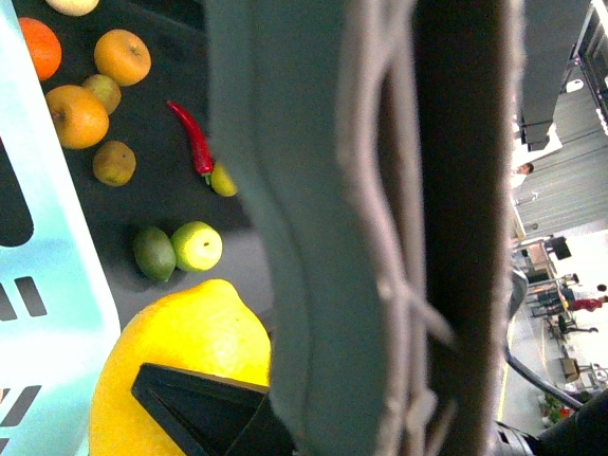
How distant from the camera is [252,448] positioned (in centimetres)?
7.4

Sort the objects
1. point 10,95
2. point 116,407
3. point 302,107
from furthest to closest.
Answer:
point 10,95 > point 116,407 > point 302,107

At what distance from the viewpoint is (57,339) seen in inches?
8.84

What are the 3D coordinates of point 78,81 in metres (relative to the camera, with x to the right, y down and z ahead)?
(-0.320, -0.207, 0.590)

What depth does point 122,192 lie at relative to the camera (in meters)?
0.60

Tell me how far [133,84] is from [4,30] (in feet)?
1.71

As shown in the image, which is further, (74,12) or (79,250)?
(74,12)

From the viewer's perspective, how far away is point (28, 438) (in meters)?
0.19

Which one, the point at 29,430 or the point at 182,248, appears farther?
the point at 182,248

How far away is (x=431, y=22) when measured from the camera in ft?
0.17

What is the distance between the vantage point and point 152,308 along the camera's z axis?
0.511 ft

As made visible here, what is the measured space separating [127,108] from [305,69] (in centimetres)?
68.2

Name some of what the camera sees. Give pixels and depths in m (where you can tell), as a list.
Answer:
- grey basket handle (381, 241)
- lemon (180, 358): 0.125 m

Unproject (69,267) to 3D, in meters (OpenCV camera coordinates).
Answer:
(-0.120, 0.020, 0.211)

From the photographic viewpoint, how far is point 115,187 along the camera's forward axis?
0.59 meters

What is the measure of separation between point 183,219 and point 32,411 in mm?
493

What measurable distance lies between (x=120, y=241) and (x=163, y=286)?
0.292 feet

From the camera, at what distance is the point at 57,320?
22.2 cm
